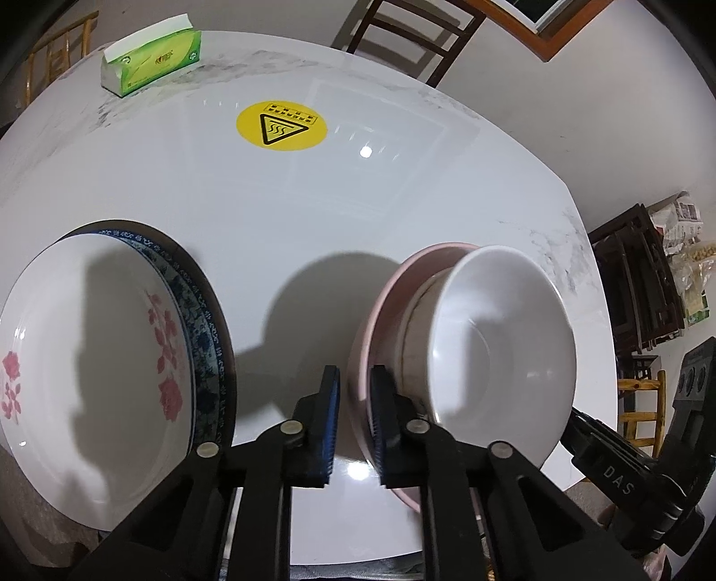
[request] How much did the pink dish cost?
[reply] I can't tell from the photo what the pink dish cost.
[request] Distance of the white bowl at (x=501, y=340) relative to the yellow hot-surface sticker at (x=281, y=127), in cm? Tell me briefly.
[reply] Around 27.6 centimeters.
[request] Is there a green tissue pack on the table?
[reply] Yes, a green tissue pack is on the table.
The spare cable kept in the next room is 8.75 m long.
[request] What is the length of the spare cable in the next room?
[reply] The spare cable is 8.75 m long.
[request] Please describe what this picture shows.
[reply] A black gripper is held over a white marble-patterned table with stacked dishes on the left and right, a yellow warning sticker, a green tissue pack, and wooden chairs in the background.
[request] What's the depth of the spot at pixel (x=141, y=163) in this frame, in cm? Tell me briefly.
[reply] About 16.6 centimeters from the camera.
